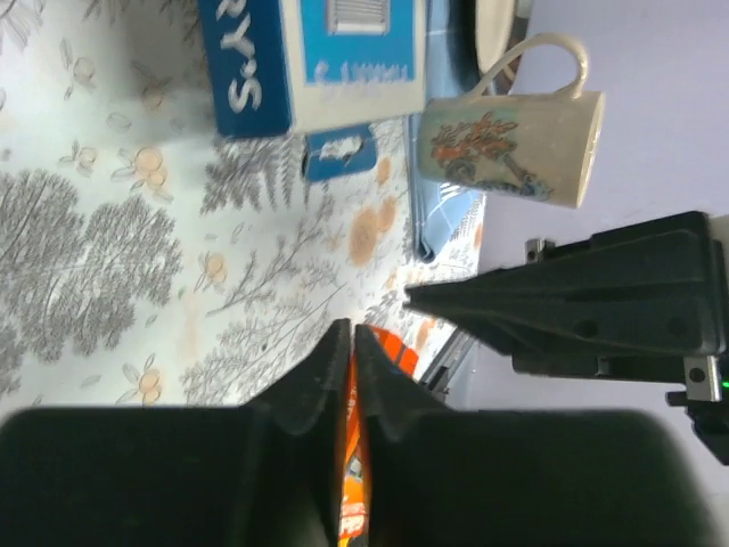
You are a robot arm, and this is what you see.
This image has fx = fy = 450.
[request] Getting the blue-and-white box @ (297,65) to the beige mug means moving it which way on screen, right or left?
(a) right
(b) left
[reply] a
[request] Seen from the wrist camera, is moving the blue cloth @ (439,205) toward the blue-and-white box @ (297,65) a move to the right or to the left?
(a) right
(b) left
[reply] b
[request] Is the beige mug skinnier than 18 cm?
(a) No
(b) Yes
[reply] b
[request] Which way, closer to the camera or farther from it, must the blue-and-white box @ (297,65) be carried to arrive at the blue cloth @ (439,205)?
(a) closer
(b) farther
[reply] b
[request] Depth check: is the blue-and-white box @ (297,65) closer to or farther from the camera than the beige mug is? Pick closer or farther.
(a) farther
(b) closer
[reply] b
